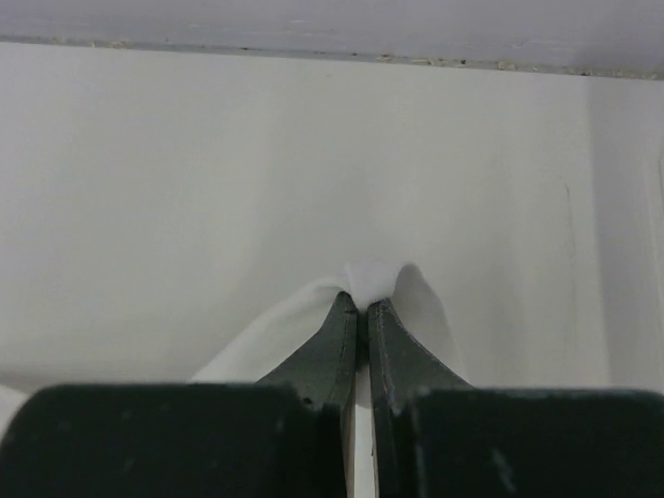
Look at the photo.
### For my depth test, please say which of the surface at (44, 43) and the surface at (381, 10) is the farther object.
The surface at (44, 43) sits farther back.

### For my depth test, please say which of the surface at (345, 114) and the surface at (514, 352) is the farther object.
The surface at (345, 114) sits farther back.

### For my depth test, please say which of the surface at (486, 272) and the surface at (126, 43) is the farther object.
The surface at (126, 43) sits farther back.

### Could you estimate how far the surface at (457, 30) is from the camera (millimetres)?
Depth: 312 mm.

